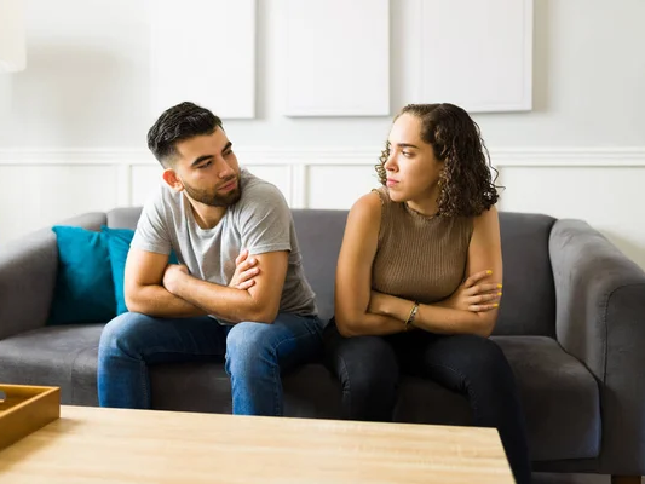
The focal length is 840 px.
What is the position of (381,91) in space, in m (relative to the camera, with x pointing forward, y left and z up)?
(3.07, -0.22, 0.55)

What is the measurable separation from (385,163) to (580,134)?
3.64 feet

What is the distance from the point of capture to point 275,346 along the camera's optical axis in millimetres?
2046

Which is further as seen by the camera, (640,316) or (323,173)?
(323,173)

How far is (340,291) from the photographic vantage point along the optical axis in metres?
2.14

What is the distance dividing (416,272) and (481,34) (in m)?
1.20

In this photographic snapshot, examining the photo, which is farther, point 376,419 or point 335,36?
point 335,36

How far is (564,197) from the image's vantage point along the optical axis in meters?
3.02

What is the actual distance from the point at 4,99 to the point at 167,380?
178 cm

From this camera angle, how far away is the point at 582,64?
2.98m

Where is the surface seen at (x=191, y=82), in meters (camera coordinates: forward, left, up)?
(3.20, 0.50, 0.61)

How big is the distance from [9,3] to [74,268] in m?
1.01

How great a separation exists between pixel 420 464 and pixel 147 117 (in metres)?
2.28

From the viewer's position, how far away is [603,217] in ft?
9.87

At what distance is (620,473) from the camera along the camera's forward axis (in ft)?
6.89

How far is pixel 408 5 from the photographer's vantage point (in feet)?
10.0

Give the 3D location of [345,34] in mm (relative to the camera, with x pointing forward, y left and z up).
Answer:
(3079, -85, 763)

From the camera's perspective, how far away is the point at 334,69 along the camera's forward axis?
3096 millimetres

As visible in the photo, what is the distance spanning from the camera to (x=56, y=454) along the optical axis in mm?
1363

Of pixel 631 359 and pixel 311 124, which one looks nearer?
pixel 631 359

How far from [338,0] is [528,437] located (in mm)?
1754
